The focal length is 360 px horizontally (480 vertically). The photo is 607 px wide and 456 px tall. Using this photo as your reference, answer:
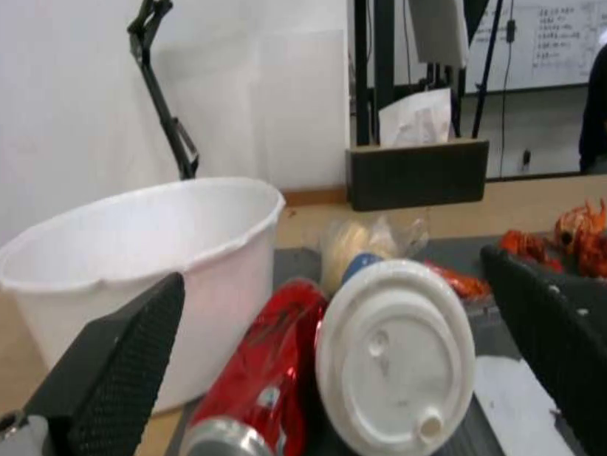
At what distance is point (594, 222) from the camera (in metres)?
0.456

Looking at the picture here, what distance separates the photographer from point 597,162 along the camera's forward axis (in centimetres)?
181.1

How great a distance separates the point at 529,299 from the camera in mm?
97

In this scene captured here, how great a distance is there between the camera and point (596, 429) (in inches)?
3.01

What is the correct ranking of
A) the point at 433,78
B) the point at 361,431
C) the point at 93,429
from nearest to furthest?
the point at 93,429 < the point at 361,431 < the point at 433,78

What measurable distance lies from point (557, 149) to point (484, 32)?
96.1 centimetres

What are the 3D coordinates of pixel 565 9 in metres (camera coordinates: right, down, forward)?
(1.633, -1.023, 2.310)

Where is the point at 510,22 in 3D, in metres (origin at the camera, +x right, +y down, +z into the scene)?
(1.302, -0.967, 2.325)

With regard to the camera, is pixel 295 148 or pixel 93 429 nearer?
pixel 93 429

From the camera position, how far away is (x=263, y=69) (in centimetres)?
64.0

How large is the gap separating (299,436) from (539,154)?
10.262 ft

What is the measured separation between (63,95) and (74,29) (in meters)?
0.100

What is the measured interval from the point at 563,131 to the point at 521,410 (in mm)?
3094

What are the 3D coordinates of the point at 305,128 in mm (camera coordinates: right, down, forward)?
(3, -133, 663)

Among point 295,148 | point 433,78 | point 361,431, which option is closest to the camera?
point 361,431

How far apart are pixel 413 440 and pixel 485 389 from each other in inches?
3.24

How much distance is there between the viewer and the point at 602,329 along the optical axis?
0.076 m

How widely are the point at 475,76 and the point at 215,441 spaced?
266.4cm

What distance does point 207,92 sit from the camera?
706 mm

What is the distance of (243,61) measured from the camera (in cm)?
68.9

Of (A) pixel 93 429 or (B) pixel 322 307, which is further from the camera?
(B) pixel 322 307

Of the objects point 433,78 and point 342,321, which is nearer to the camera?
point 342,321

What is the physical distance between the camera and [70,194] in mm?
771
